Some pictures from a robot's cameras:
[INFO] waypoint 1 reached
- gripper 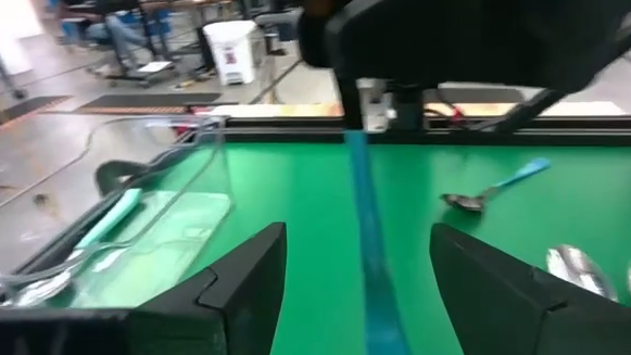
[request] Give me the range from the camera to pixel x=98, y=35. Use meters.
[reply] It's 4.11 metres away.
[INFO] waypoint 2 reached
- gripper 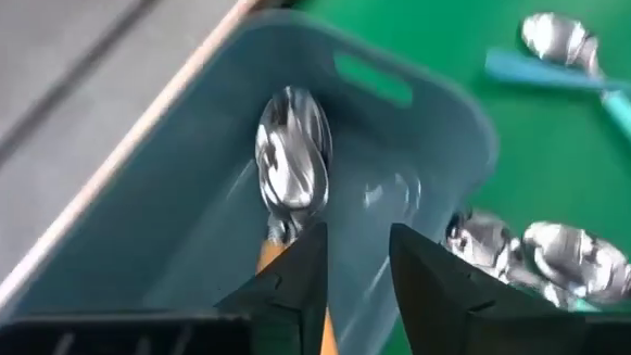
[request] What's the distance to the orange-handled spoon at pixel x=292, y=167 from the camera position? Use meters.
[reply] Around 0.21 metres.
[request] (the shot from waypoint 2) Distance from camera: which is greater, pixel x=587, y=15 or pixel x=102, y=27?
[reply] That would be pixel x=102, y=27.
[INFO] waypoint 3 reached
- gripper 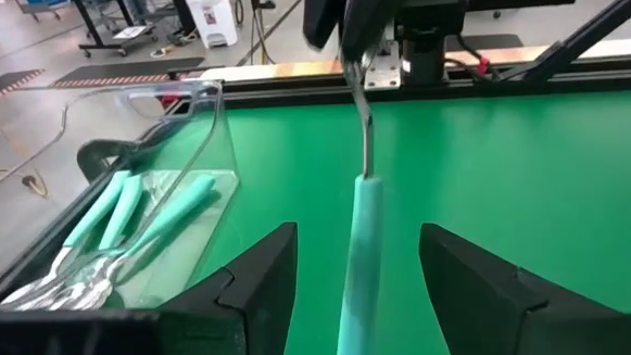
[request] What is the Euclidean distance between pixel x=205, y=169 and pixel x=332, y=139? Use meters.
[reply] Straight line: 0.15 metres.
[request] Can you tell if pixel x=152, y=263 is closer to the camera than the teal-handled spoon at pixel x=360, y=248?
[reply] no
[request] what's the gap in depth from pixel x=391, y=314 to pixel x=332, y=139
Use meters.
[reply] About 0.19 metres.
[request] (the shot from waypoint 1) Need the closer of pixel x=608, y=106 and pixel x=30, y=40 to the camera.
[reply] pixel x=608, y=106
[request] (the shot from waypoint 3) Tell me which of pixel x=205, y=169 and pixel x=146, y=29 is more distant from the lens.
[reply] Pixel x=146, y=29 is farther.
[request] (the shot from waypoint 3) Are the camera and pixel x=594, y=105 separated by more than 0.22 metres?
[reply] yes
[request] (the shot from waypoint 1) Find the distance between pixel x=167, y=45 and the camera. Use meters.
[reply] Around 4.43 metres.
